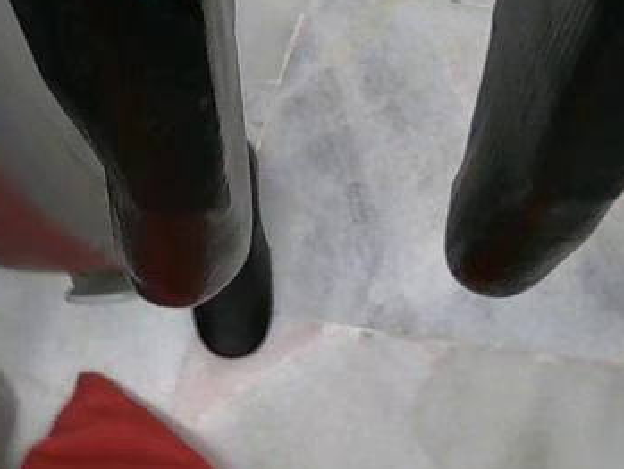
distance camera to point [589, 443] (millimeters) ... 621
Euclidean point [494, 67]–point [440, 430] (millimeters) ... 565
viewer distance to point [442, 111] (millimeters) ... 636
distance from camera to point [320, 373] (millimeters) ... 607
